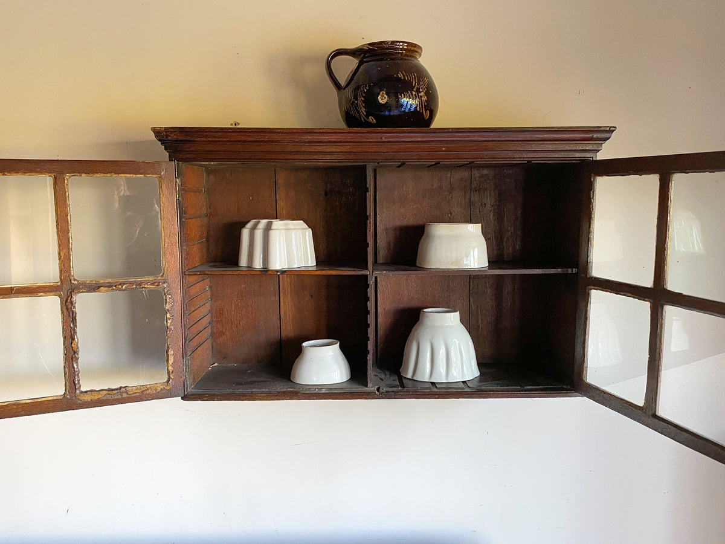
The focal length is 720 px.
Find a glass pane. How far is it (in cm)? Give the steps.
Location: (617, 345)
Edge pixels: (613, 294), (625, 399)
Size in pixels = sqrt((625 - 613)**2 + (399 - 294)**2) = 106 px
Actual size ~ 19.3 cm
Depth = focal length * actual size / size in pixels = 720 * 19.3 / 106 = 131.1 cm
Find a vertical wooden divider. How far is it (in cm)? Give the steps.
Location: (656, 297)
Edge pixels: (649, 414), (667, 170)
Size in pixels = sqrt((667 - 649)**2 + (414 - 170)**2) = 245 px
Actual size ~ 41.8 cm
Depth = focal length * actual size / size in pixels = 720 * 41.8 / 245 = 122.8 cm
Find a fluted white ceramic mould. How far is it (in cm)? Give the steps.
Location: (439, 349)
Edge pixels: (432, 307), (444, 381)
Size in pixels = sqrt((444 - 432)**2 + (381 - 307)**2) = 75 px
Actual size ~ 15.1 cm
Depth = focal length * actual size / size in pixels = 720 * 15.1 / 75 = 145.0 cm
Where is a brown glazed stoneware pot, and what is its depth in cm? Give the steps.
Location: (385, 86)
Edge pixels: (326, 68), (436, 102)
Size in pixels = sqrt((436 - 326)**2 + (102 - 68)**2) = 115 px
Actual size ~ 22.0 cm
Depth = focal length * actual size / size in pixels = 720 * 22.0 / 115 = 137.7 cm
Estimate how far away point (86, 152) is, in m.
1.544
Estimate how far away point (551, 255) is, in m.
1.529
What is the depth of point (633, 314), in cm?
128.9
